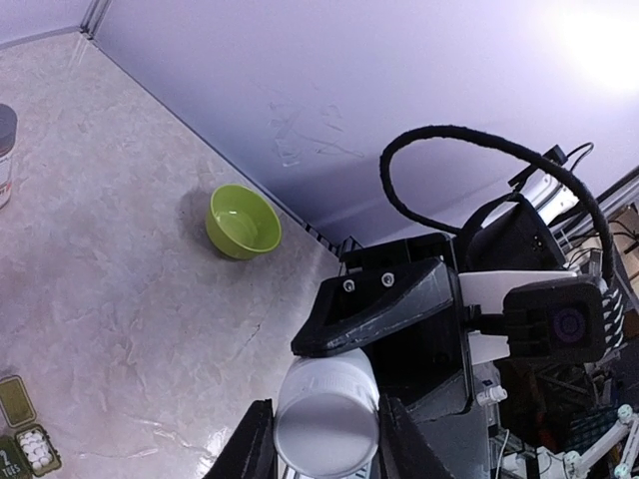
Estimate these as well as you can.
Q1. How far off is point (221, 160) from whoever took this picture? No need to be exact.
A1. 58 centimetres

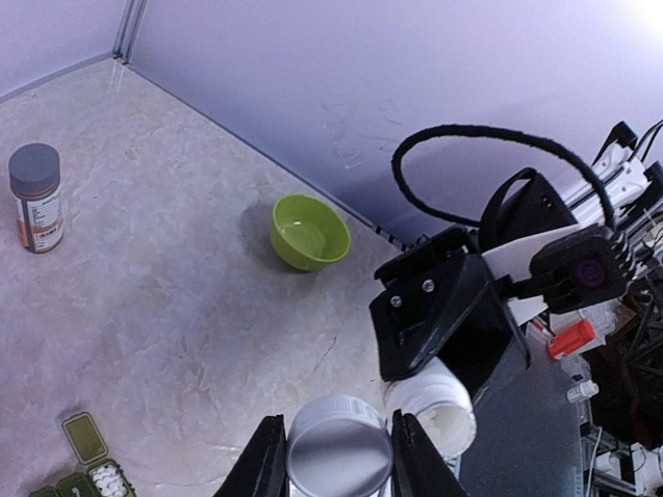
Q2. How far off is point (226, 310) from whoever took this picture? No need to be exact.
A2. 40 centimetres

